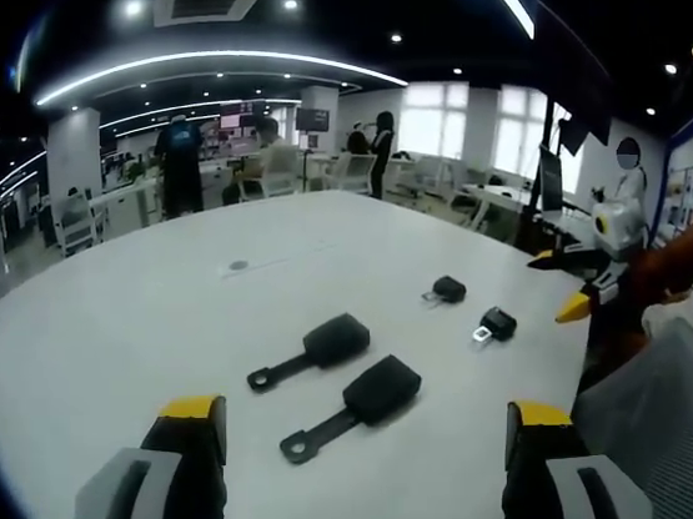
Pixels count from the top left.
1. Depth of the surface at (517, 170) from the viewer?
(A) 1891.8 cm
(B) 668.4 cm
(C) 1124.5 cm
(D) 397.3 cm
D
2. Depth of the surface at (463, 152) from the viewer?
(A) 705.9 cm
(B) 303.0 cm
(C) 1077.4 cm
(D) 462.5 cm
D
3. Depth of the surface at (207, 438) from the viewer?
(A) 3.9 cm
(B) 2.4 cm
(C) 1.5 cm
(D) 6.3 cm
D
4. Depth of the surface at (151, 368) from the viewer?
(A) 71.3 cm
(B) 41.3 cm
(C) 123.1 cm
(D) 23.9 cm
D
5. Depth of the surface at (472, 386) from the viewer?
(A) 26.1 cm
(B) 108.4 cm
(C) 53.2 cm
A
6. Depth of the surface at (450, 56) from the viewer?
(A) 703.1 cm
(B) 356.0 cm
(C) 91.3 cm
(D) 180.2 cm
B
